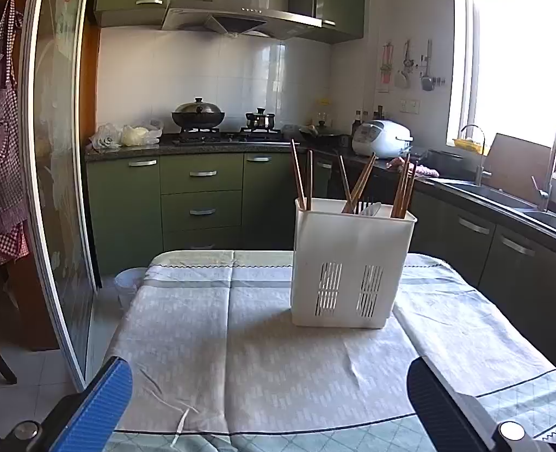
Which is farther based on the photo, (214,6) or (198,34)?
(198,34)

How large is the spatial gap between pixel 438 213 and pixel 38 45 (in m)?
1.436

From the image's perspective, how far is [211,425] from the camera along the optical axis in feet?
0.863

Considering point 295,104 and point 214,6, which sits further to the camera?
point 295,104

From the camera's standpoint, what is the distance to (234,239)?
6.626 ft

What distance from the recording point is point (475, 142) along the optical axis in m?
1.512

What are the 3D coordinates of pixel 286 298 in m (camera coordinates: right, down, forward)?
(0.014, 0.107, 0.492)

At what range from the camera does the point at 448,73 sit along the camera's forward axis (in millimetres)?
1599

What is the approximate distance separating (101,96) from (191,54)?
0.670 meters

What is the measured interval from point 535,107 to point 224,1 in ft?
6.022

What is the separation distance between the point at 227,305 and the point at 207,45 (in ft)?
7.082

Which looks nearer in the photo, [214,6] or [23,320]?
[23,320]

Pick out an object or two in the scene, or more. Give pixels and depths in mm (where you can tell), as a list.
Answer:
- white holder (352,264): 393 mm
- table (272,402): 299 mm
- spoon (372,210)

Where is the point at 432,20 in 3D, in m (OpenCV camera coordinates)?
(0.930, -1.274, 1.599)

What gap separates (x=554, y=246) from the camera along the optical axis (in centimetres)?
70.8

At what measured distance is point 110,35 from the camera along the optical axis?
177.3cm

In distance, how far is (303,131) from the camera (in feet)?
7.166

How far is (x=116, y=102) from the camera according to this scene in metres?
1.945
